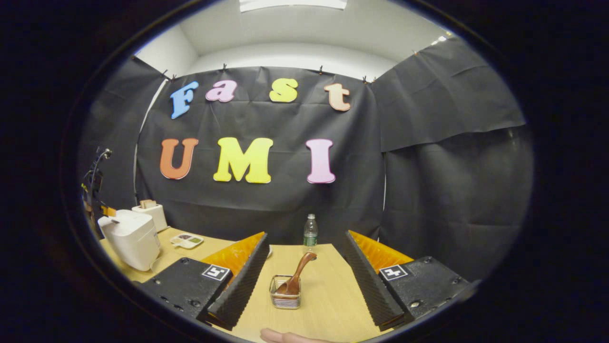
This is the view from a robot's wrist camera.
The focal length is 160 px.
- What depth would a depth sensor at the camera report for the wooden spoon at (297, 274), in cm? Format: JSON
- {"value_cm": 31.9}
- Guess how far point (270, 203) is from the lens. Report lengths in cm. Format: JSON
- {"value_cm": 85.6}
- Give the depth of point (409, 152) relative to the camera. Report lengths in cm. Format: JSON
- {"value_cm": 76.6}
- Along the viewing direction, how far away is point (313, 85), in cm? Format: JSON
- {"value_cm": 99.6}
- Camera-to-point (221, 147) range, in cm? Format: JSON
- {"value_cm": 83.0}
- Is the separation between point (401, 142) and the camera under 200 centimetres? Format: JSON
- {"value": true}
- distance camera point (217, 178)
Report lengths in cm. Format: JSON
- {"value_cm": 80.8}
